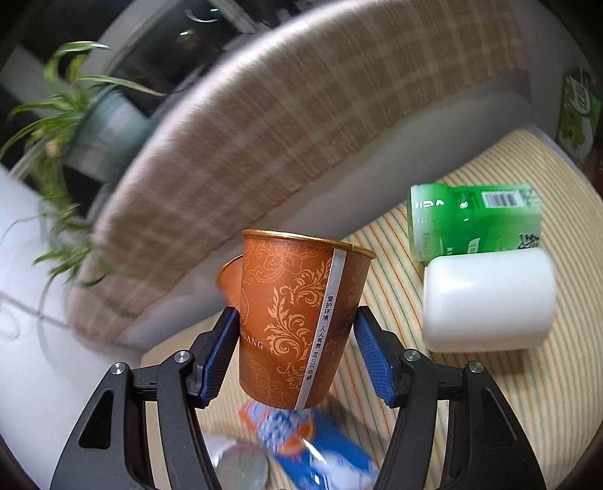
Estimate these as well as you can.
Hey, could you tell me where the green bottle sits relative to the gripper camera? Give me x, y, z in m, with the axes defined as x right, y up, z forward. [0.133, 0.023, 0.123]
